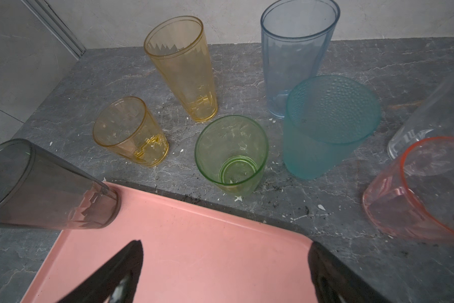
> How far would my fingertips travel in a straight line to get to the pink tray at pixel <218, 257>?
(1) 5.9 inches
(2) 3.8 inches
1
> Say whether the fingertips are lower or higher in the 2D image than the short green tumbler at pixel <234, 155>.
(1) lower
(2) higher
1
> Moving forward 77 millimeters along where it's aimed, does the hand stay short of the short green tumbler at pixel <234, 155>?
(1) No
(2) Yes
2
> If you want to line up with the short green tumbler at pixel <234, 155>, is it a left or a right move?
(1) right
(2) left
1
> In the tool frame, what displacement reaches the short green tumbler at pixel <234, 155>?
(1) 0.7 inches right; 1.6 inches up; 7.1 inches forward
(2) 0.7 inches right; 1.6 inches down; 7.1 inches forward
2
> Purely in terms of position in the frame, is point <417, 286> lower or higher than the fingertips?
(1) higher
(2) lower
2
